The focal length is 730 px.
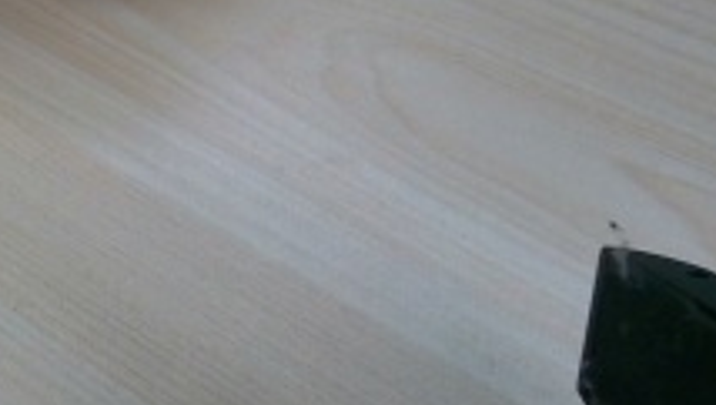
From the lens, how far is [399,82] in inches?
8.14

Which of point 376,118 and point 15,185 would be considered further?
point 376,118

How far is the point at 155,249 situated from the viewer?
175mm

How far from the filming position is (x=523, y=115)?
0.204m

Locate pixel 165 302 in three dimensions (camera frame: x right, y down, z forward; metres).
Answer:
(-0.046, 0.024, 0.168)

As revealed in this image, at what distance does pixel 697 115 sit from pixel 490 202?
62mm

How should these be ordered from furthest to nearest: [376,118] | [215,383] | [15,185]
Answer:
[376,118], [15,185], [215,383]

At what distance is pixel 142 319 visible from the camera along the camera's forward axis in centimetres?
16.5

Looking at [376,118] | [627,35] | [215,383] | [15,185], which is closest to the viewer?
[215,383]

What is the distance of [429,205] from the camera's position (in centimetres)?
18.8

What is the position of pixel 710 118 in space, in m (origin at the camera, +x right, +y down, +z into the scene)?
(0.089, -0.021, 0.209)

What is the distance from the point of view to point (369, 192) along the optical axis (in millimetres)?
188

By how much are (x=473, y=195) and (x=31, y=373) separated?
0.115 metres

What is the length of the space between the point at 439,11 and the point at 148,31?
0.085 metres

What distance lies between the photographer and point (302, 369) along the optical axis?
0.537ft

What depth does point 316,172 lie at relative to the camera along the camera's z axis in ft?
0.623

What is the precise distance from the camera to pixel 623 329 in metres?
0.092

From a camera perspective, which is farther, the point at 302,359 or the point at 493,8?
the point at 493,8

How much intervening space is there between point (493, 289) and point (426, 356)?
23 millimetres

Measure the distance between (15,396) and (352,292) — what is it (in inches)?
3.22

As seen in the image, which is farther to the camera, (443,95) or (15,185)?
(443,95)

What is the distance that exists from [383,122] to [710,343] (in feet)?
0.420

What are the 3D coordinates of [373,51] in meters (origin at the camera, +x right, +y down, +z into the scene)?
(0.003, -0.042, 0.211)
